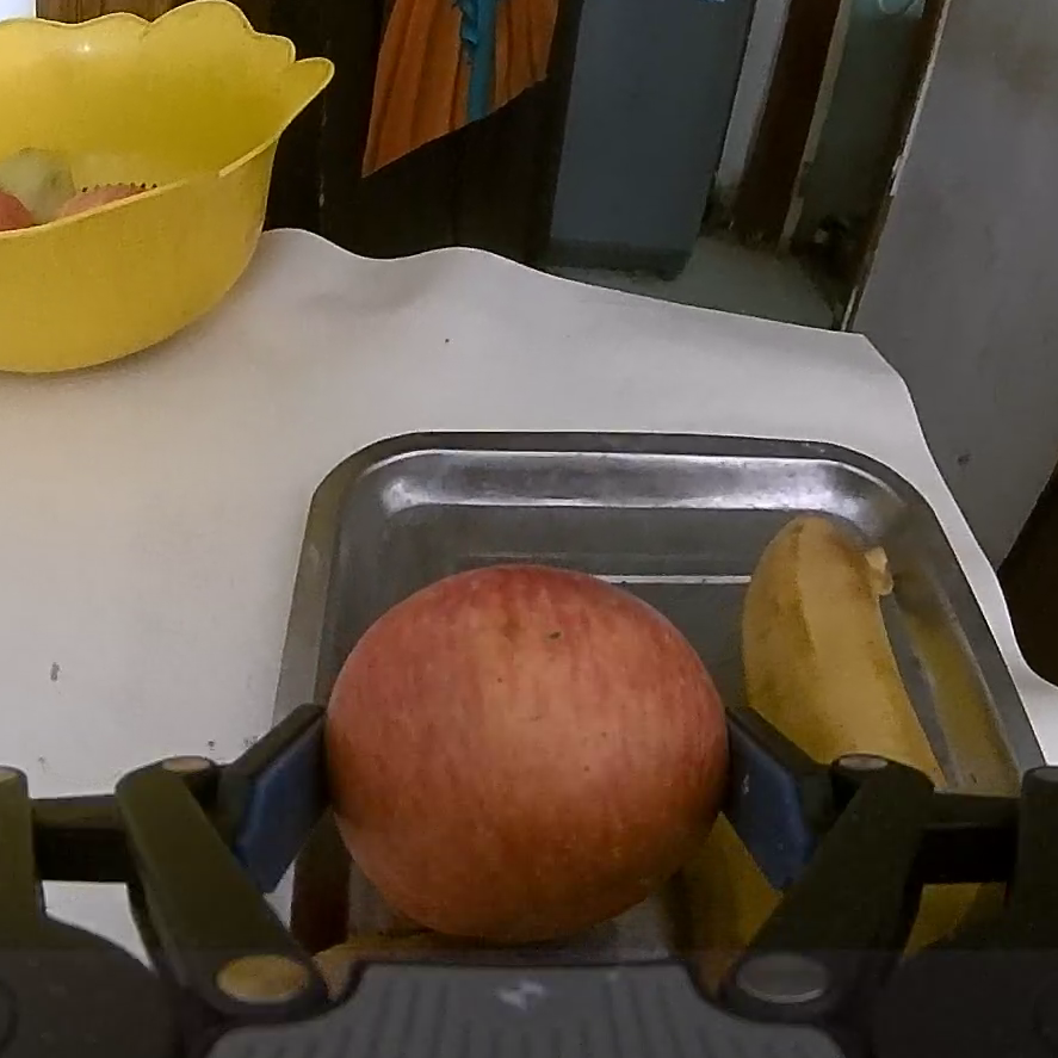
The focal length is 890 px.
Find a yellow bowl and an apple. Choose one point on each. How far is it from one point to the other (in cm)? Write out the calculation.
Yellow bowl: at (62, 253), depth ≈ 25.2 cm
Apple: at (525, 754), depth ≈ 11.2 cm
Gap across the image ≈ 19.0 cm
Depth gap = 25.2 − 11.2 = 14.0 cm
Straight-line distance = √(gap across the image² + depth gap²) = √(19.0² + 14.0²) = 23.6 cm
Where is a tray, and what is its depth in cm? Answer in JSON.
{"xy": [586, 466], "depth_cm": 28.4}
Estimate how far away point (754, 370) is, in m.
0.391
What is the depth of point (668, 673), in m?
0.123
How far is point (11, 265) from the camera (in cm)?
24.7
